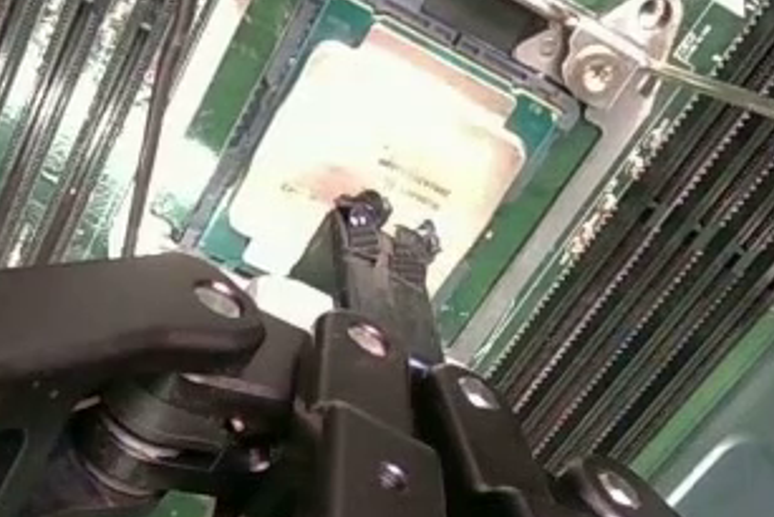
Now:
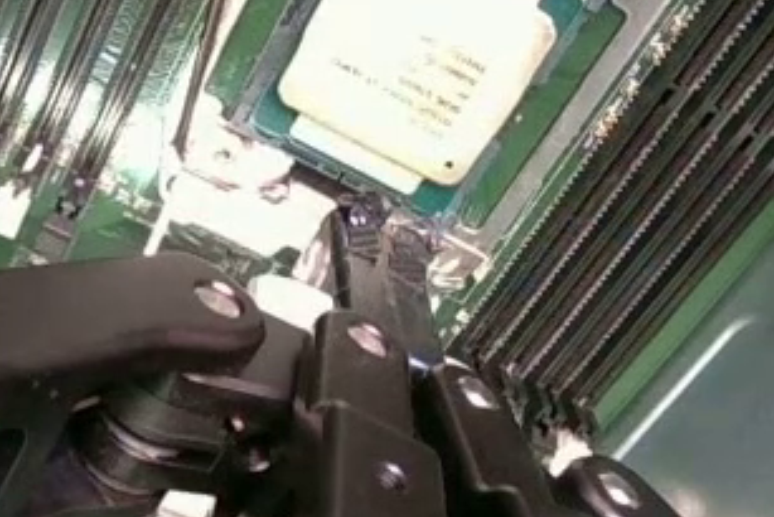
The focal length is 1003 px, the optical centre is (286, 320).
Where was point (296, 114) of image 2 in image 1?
[248, 240]
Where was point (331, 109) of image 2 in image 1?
[285, 234]
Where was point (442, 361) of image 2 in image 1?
on the gripper
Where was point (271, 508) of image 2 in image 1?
on the gripper
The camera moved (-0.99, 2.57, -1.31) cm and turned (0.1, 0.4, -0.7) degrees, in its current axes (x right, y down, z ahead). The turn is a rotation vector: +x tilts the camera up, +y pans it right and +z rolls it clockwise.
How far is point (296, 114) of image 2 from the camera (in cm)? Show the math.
In image 1: (248, 240)
Lens distortion: small
Corrected for the turn = (248, 240) rotated by (-0.1, -0.4, 0.7) degrees = (242, 241)
Disparity in y = 241 - 114 = 127 px
Pixels from centre = 241 - 320 = -79 px
Depth = (focal length × move down - pixels from centre × move ahead) / disparity = (1003 × 2.57 - (-79) × (-1.31)) / 127 = (2577.71 - 103.49) / 127 = 2474.22 / 127 = 19.5 cm
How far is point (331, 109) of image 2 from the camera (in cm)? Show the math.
In image 1: (285, 234)
Lens distortion: small
Corrected for the turn = (285, 234) rotated by (-0.1, -0.4, 0.7) degrees = (279, 236)
Disparity in y = 236 - 109 = 127 px
Pixels from centre = 236 - 320 = -84 px
Depth = (focal length × move down - pixels from centre × move ahead) / disparity = (1003 × 2.57 - (-84) × (-1.31)) / 127 = (2577.71 - 110.04) / 127 = 2467.67 / 127 = 19.4 cm
